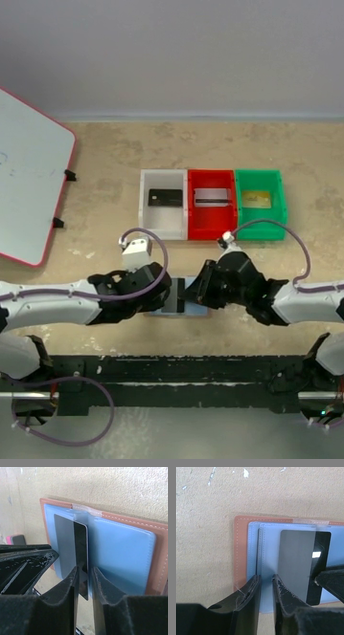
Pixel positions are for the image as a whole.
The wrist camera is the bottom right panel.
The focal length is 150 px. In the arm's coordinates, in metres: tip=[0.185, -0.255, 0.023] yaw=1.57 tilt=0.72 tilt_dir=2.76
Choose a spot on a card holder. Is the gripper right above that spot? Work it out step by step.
Card holder: at (241, 554)
Going straight down, the gripper lands at: (264, 576)
Error right in the image ~ -0.023 m
Error up in the image ~ 0.022 m
Image right, in the arm's axes = (cos(yaw), sin(yaw)) = (cos(1.57), sin(1.57)) = (0.001, 1.000)
Image up, in the arm's axes = (-sin(yaw), cos(yaw)) = (-1.000, 0.001)
Move = error right * image right + error up * image up = -0.023 * (0.001, 1.000) + 0.022 * (-1.000, 0.001) = (-0.022, -0.023) m
Target = tip + move = (0.185, -0.255) + (-0.022, -0.023) = (0.163, -0.278) m
Length of the move = sqrt((-0.022)**2 + (-0.023)**2) = 0.032 m
Lined up (within 0.02 m)? 0.032 >= 0.02, so no
